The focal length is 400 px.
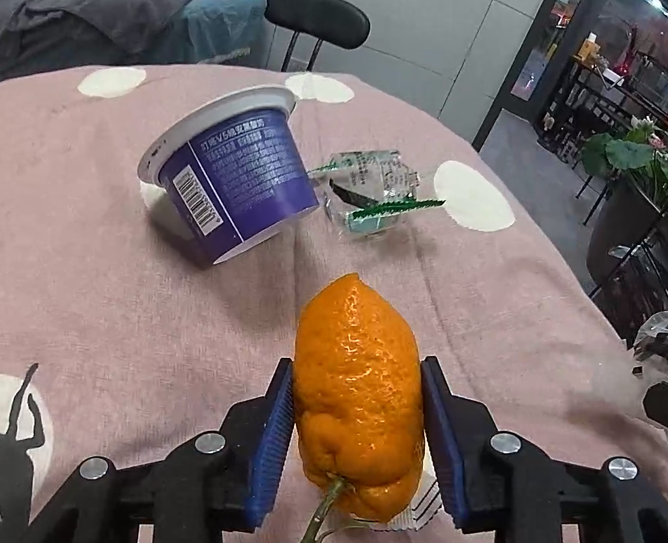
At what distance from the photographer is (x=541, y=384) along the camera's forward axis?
200mm

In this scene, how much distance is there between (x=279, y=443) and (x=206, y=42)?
83.6cm

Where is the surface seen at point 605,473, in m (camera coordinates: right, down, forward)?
(0.054, 0.042, 0.059)

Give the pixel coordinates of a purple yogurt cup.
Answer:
(234,175)

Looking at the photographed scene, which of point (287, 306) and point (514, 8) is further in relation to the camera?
point (514, 8)

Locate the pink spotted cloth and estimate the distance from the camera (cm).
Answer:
(66, 253), 17.9 cm

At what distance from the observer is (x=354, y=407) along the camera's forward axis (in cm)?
9.9

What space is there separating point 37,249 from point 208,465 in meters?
0.178

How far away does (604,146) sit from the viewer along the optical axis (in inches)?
66.22

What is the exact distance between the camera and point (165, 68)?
1.096 ft

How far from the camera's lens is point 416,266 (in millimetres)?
249

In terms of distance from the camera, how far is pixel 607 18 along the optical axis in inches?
108.10

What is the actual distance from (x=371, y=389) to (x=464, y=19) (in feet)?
3.968

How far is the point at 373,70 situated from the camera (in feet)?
3.742

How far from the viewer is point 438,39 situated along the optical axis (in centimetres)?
102.2

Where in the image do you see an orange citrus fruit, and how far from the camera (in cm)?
[356, 390], 10.1 cm

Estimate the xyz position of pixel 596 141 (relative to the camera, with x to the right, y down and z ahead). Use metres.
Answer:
(1.409, -0.710, 1.737)

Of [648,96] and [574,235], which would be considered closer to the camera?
[574,235]

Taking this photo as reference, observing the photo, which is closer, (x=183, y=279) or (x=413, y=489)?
(x=413, y=489)

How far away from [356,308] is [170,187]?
11.8cm
